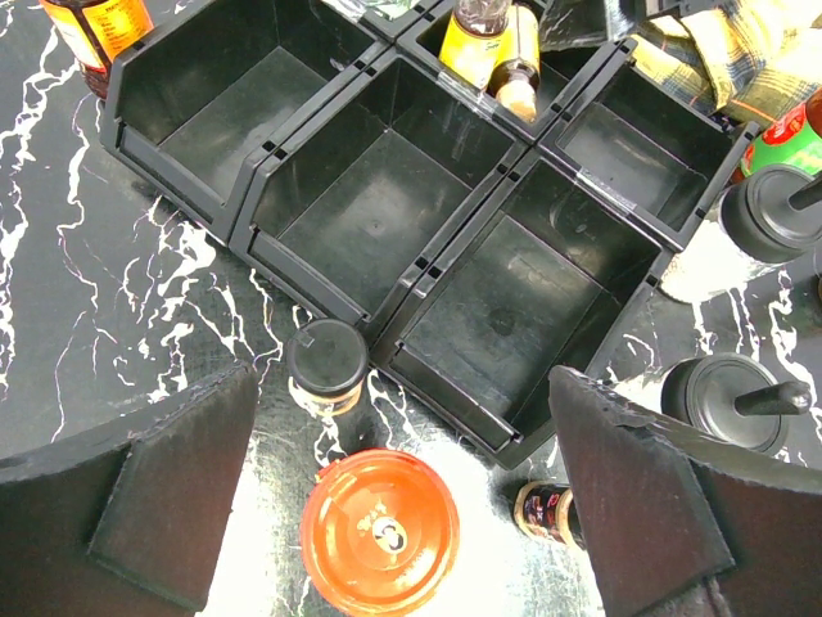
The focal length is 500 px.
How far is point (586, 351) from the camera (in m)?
0.32
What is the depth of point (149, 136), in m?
0.37
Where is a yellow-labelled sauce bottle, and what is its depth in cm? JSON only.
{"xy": [472, 41], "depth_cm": 33.4}
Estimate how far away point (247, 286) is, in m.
0.36
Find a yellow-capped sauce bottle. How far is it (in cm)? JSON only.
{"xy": [98, 28], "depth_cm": 32.0}
